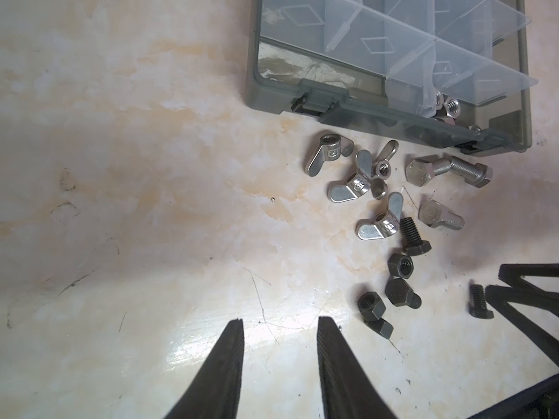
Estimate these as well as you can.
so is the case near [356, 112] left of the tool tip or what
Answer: no
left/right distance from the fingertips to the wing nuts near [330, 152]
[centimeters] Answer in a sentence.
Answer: I need to move sideways to line up with the wing nuts near [330, 152], and the move is 4.6 cm right.
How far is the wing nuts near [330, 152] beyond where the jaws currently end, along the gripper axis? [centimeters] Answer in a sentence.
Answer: Projected onto the approach axis, the distance from the fingertips to the wing nuts near [330, 152] comes to 13.3 cm.
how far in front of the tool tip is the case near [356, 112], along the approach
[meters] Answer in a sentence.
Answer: Depth-wise, along the approach, the case near [356, 112] lies in front of the fingers by 0.129 m.
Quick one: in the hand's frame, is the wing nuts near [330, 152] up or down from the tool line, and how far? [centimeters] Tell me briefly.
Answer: It's 3.4 cm up in the gripper's frame.
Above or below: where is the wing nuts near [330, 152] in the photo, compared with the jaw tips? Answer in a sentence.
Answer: The wing nuts near [330, 152] appears above the jaw tips in the photo.
